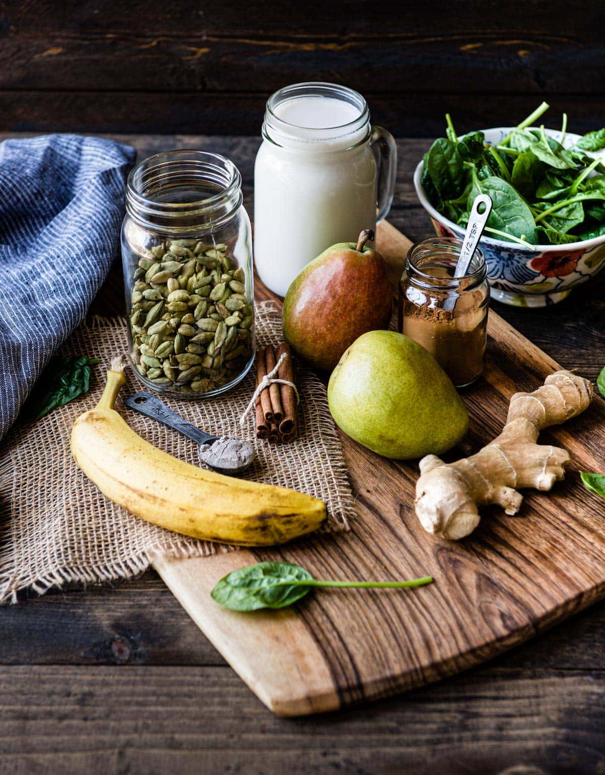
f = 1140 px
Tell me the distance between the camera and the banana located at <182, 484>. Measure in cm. About 62.1 centimeters.
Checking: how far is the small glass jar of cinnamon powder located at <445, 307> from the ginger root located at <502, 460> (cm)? About 10.5 centimeters.
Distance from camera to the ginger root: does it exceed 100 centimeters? No.
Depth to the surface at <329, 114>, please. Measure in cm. About 74.9 centimeters.
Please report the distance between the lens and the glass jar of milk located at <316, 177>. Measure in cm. About 73.0 centimeters.
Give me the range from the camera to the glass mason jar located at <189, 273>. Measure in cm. About 69.0 centimeters.
